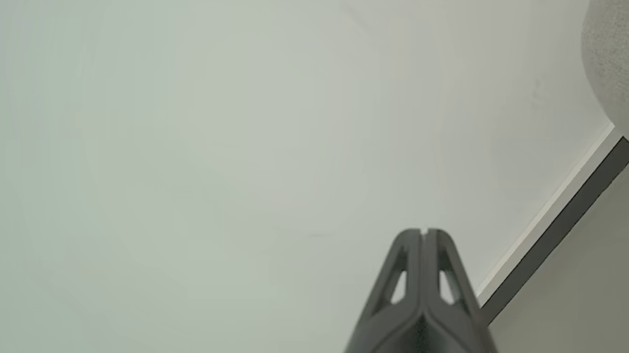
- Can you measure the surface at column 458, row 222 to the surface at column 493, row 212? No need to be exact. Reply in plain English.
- 60 millimeters
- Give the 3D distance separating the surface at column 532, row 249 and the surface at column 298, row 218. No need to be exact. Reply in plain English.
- I get 393 millimeters.
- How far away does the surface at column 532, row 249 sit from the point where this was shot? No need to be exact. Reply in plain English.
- Estimated at 726 millimeters.
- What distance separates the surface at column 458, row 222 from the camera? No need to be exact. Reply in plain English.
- It's roughly 722 millimeters from the lens.
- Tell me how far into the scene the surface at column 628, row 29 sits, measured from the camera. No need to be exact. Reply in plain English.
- It's roughly 287 millimeters from the lens.
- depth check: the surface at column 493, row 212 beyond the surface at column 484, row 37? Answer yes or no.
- Yes.
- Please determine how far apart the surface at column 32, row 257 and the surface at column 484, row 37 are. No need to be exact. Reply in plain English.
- Just about 756 millimeters.
